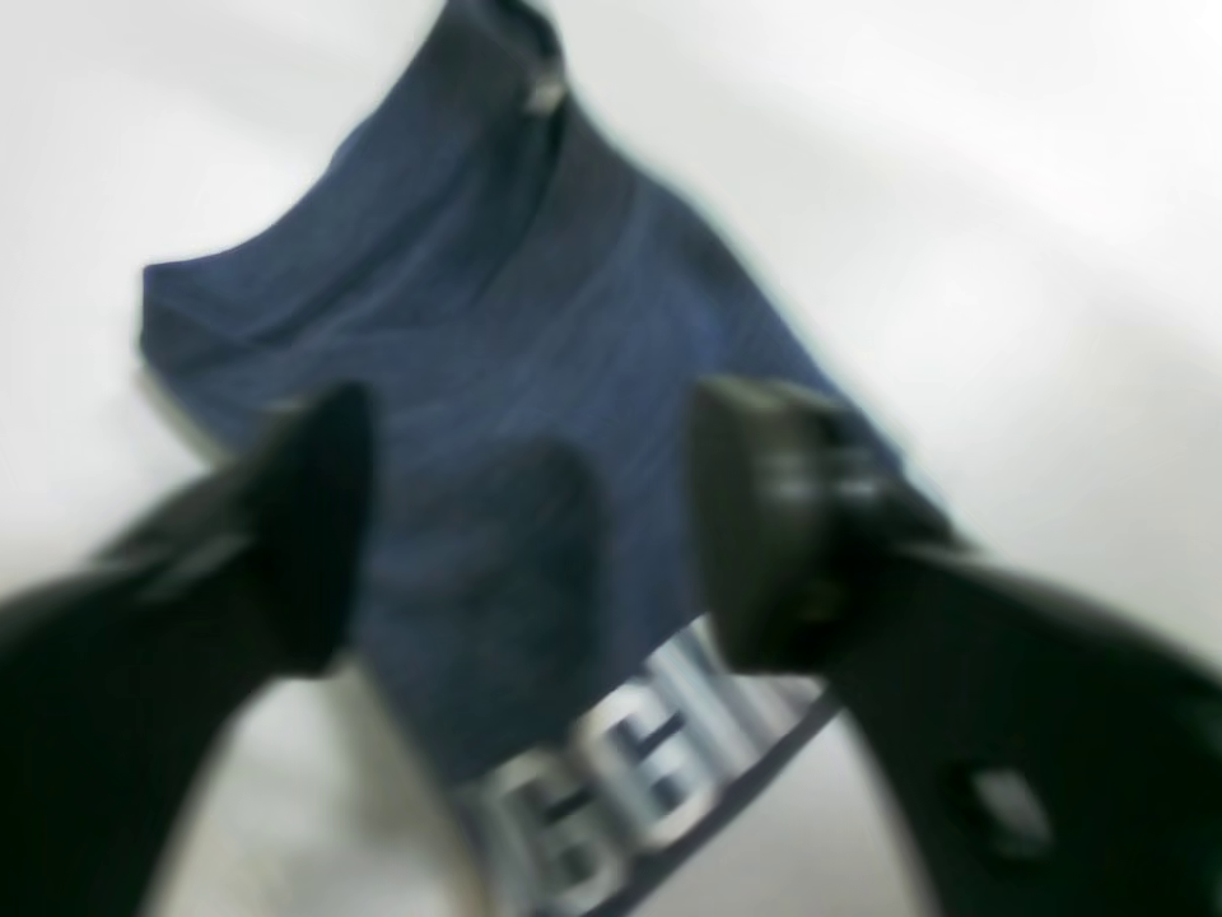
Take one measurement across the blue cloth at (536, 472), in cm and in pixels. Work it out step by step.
Real size ≈ 22.2 cm
Opposite edges: (316, 186), (771, 776)
Apparent size = √((771 − 316)² + (776 − 186)²) = 745 px
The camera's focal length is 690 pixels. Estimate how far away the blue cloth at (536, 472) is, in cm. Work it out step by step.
Distance from the camera = focal length × real size / apparent size = 690 × 22.2 / 745 = 20.6 cm
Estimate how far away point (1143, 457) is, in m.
0.204
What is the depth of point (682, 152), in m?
0.226
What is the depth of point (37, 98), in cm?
25.0
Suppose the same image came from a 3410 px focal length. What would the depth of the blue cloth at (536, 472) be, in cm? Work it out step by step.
Distance from the camera = focal length × real size / apparent size = 3410 × 22.2 / 745 = 101.6 cm
